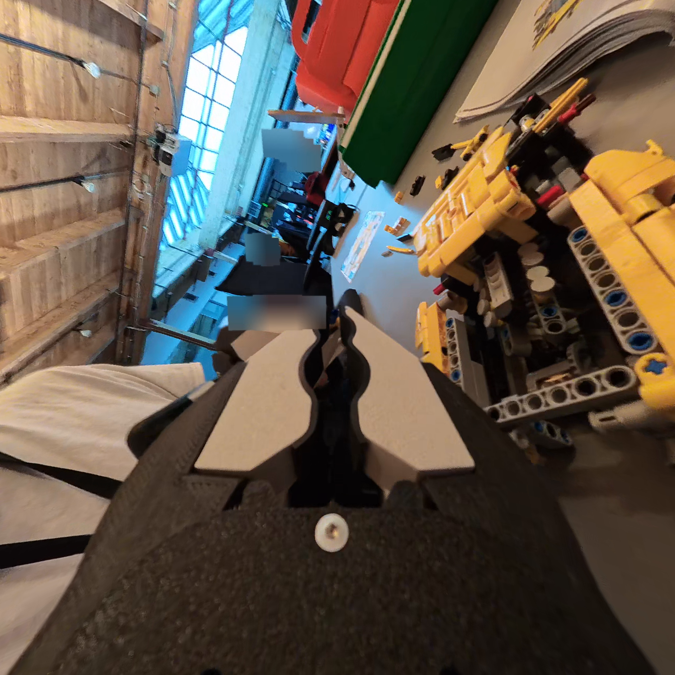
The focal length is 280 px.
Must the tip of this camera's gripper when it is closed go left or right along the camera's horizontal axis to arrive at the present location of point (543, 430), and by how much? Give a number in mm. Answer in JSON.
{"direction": "right", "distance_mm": 85}

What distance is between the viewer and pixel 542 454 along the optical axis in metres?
0.130

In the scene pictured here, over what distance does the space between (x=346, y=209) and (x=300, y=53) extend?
49.1 cm

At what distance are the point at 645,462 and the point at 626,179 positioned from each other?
0.097 meters

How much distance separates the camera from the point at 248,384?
0.284 ft

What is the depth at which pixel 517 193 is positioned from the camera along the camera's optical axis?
0.367ft

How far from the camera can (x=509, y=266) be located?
0.138m

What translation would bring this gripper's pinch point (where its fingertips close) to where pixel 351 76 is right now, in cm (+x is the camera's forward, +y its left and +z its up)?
(67.2, -4.1, 74.6)

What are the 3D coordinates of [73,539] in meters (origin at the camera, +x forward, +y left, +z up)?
(0.216, 0.201, -0.154)

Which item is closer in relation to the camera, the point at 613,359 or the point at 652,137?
the point at 613,359

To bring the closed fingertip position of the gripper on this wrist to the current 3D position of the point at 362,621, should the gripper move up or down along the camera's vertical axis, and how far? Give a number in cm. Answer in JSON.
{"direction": "down", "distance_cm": 5.5}

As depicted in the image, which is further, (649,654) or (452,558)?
(649,654)

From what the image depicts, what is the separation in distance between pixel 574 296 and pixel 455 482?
0.347 feet

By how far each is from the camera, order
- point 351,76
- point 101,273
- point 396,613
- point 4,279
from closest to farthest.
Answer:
point 396,613, point 351,76, point 4,279, point 101,273

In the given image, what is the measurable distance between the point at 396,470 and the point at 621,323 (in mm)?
83

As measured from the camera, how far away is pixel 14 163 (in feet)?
9.171

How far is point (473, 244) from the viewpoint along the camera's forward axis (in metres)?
0.137

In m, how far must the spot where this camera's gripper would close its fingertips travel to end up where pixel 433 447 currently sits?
0.097

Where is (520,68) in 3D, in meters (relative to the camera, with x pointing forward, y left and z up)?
(0.254, -0.164, 0.241)

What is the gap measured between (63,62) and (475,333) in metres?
4.797

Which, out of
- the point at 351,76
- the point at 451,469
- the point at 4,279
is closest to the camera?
the point at 451,469

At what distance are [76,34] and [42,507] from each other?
480.4 cm

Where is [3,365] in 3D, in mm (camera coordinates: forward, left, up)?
(3154, 3721, -311)

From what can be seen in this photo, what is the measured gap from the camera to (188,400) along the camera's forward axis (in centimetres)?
23.2

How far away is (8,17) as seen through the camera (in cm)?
229.6

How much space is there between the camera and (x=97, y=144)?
367.5 centimetres

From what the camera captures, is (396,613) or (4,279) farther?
(4,279)
